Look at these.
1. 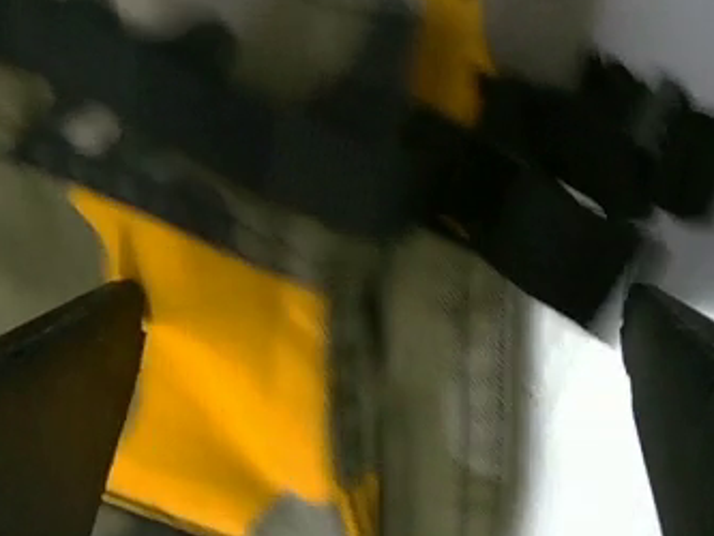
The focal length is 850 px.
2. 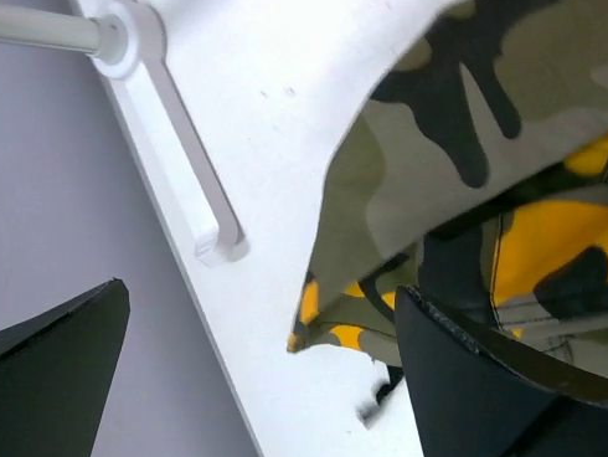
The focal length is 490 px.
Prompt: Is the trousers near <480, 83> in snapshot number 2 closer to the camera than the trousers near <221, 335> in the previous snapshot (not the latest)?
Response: No

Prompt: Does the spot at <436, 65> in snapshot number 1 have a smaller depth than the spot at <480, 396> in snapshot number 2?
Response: No

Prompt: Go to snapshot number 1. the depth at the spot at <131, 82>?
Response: 124 mm

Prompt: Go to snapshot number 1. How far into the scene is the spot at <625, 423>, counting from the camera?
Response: 161 mm

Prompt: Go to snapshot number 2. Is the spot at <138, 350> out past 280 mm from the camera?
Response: Yes

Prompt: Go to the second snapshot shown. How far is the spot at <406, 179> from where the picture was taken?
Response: 244 mm

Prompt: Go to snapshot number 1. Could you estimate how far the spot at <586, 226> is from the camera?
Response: 118 mm

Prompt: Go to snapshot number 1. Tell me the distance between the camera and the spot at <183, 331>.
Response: 145 mm

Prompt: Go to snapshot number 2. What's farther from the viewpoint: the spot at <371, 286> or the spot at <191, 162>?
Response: The spot at <191, 162>

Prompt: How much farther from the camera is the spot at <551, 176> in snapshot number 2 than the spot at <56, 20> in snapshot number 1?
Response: 93 mm

